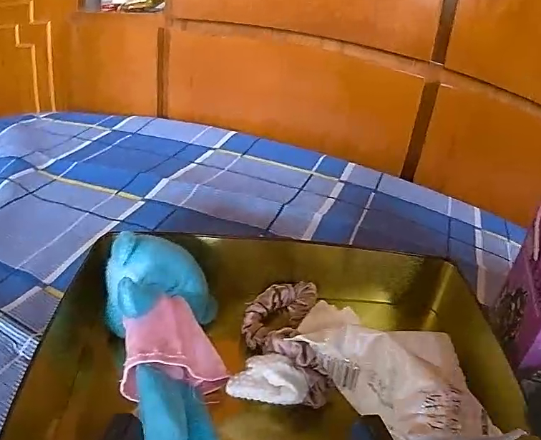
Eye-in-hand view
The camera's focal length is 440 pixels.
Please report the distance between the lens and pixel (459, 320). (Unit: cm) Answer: 30.3 cm
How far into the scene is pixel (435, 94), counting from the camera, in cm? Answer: 52.9 cm
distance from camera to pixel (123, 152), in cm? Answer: 55.8 cm
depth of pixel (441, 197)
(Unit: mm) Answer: 543 mm
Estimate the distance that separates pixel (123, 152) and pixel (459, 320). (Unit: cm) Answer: 45.0 cm
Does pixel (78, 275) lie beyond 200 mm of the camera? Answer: yes
